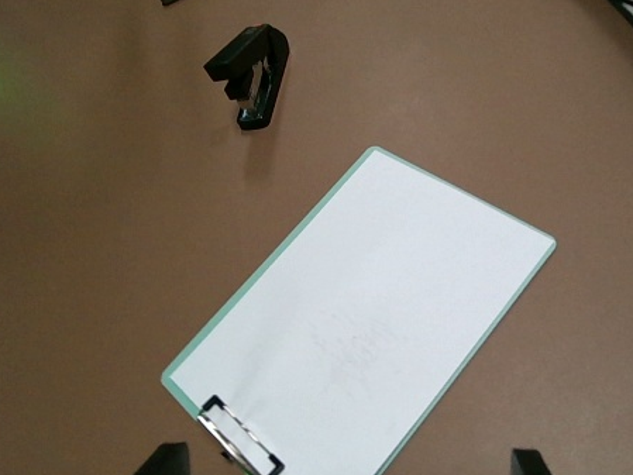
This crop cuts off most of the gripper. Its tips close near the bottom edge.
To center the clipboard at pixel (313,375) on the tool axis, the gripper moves 5.2 centimeters to the left and 7.0 centimeters down.
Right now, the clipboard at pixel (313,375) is 30.2 centimeters from the gripper tips.
